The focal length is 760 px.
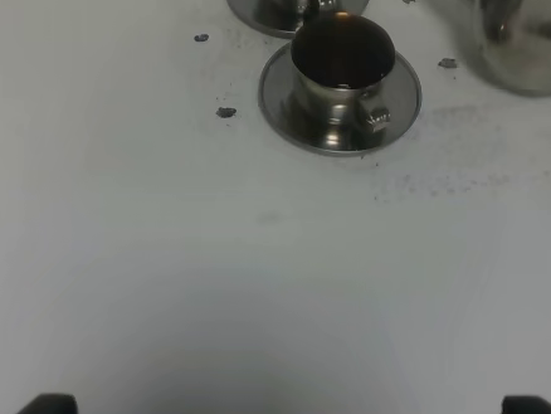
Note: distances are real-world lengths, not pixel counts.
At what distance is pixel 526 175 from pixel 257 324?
165 millimetres

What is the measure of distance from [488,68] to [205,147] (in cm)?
17.1

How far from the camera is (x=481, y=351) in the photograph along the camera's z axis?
13.99 inches

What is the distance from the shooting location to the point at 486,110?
43.2 cm

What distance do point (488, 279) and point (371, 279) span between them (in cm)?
5.7

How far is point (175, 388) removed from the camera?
344 mm

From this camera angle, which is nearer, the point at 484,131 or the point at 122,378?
the point at 122,378

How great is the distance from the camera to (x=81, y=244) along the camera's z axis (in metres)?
0.382

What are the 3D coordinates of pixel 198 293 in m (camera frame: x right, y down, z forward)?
(-0.038, 0.042, 0.369)

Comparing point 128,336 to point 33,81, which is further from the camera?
point 33,81

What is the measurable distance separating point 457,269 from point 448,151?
7.2 cm

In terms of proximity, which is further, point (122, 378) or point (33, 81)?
point (33, 81)

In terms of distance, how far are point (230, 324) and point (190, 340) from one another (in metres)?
0.020

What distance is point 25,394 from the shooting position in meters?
0.341

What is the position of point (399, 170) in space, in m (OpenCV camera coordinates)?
(0.066, -0.019, 0.410)

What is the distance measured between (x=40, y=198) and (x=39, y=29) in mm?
121

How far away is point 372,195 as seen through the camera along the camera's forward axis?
401 mm

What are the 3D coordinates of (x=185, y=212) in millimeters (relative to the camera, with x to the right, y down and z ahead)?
(-46, 3, 394)

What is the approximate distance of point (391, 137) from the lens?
41.4 cm

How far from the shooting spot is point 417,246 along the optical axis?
1.263 feet

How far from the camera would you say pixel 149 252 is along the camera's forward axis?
38.1cm
